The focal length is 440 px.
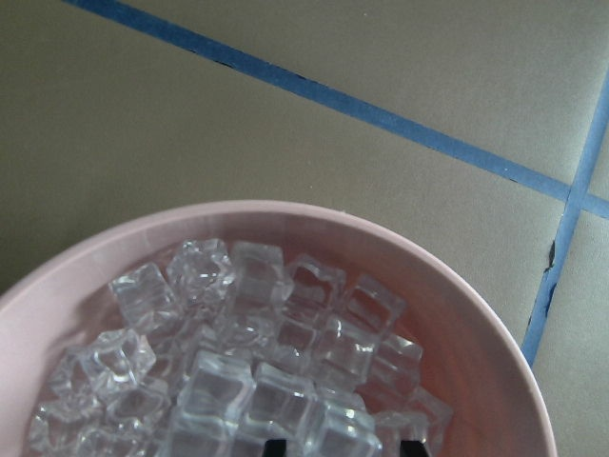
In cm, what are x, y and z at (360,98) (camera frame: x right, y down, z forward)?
(2.9, -6.8, 23.4)

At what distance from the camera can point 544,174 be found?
0.249m

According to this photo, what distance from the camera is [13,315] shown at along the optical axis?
126mm

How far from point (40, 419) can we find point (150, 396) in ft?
0.139

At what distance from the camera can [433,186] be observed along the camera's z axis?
9.39 inches

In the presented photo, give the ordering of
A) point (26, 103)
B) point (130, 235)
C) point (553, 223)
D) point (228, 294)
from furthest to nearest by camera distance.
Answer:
point (553, 223) > point (26, 103) > point (228, 294) > point (130, 235)

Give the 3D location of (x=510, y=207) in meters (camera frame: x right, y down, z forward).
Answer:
(0.114, -0.011, 0.245)

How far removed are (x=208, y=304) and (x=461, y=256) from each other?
142 millimetres

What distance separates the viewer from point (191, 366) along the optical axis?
0.168 meters

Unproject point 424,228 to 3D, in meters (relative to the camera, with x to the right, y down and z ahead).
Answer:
(0.064, 0.000, 0.238)

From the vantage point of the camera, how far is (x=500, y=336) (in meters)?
0.143

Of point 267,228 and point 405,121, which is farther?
point 405,121

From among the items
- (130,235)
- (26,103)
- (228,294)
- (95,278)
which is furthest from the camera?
(26,103)

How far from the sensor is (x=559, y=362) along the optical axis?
0.248 meters

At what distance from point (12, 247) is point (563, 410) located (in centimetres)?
30.3

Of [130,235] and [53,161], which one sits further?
[53,161]

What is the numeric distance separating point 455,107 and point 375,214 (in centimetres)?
7.5

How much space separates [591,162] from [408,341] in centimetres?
16.2

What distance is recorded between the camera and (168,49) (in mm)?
219

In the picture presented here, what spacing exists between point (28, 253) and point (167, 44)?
0.122m

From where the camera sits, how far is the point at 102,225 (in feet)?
0.703

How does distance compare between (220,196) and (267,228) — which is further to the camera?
(220,196)

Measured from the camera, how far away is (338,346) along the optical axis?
177 millimetres
